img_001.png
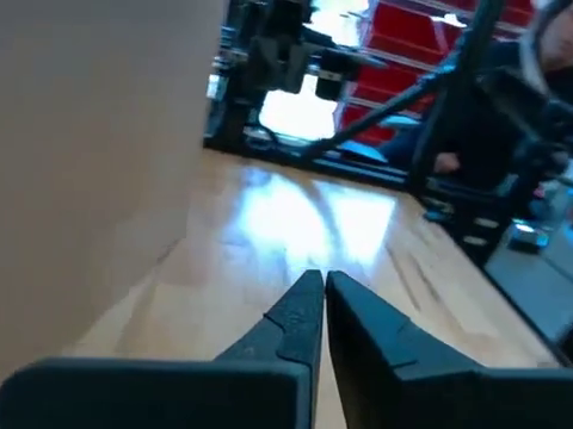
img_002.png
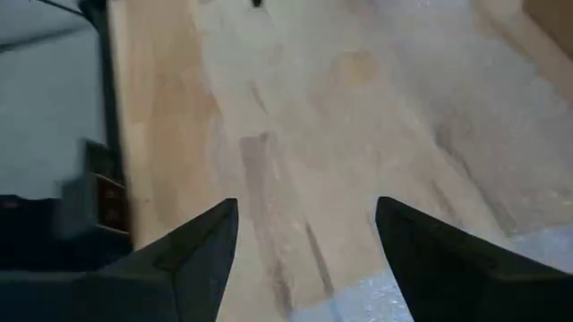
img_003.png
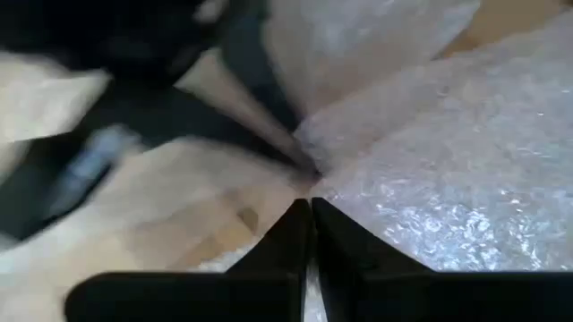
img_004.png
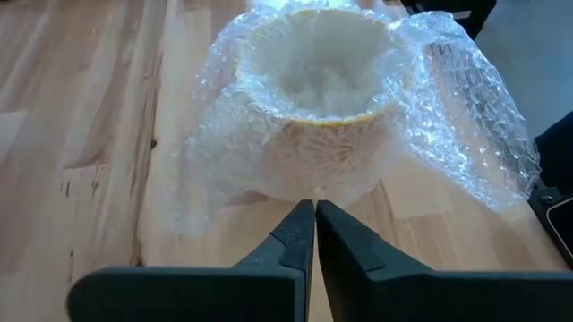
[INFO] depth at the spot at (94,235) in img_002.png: 19.6 centimetres
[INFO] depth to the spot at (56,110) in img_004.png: 28.8 centimetres
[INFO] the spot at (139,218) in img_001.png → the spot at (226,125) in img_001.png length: 40.2 centimetres
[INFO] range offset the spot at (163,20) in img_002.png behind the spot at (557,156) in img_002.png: 10.3 centimetres
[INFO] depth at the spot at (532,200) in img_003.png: 12.8 centimetres
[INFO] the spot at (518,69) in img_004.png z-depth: 108.7 centimetres
